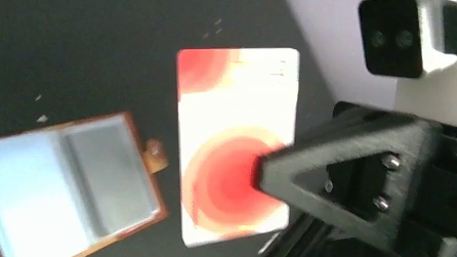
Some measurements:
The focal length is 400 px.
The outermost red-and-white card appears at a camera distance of 17.1 centimetres.
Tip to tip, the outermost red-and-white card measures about 8.3 centimetres.
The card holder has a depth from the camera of 33.0 centimetres.
